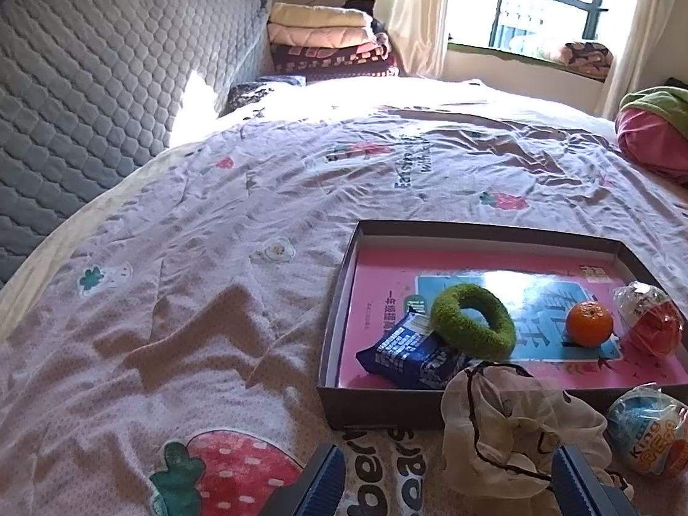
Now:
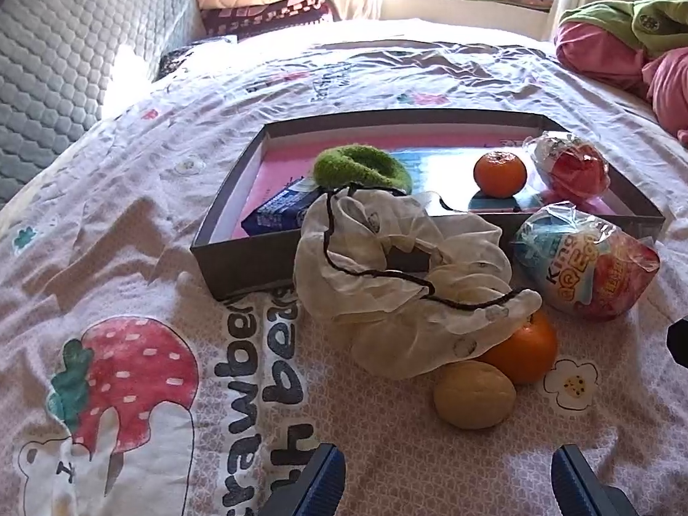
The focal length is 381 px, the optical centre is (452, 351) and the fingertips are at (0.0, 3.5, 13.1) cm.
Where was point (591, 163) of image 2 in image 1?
[670, 323]
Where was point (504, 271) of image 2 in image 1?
[605, 459]
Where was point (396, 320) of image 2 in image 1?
[526, 504]
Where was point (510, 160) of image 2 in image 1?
[601, 315]
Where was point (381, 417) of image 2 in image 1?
out of view
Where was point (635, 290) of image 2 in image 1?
out of view
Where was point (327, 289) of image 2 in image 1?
[476, 477]
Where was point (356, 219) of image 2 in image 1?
[491, 404]
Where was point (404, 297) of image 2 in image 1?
[536, 489]
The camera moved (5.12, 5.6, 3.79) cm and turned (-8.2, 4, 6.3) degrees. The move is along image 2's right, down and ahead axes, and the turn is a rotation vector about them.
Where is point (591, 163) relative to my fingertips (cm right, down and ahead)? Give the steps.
Same point in image 1: (670, 323)
Lens distortion: too large to triangulate
Depth by eye ≈ 23.7 cm
Right of the camera ≈ 10.1 cm
Down from the camera ≈ -13.6 cm
From the fingertips = (right, down, depth) - fingertips = (10.1, -13.6, 23.7) - (0.0, 3.5, 13.1) = (10.1, -17.1, 10.6) cm
Between the fingers? no
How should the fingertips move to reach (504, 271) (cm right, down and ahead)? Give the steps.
Same point in image 1: (605, 459)
Lens distortion: too large to triangulate
Depth by eye ≈ 15.9 cm
Right of the camera = (x - centre x) × depth / focal length = (504 - 452) × 15.9 / 381 = 2.2 cm
Down from the camera = (y - centre y) × depth / focal length = (271 - 351) × 15.9 / 381 = -3.3 cm
From the fingertips = (right, down, depth) - fingertips = (2.2, -3.3, 15.9) - (0.0, 3.5, 13.1) = (2.2, -6.8, 2.8) cm
Between the fingers? no
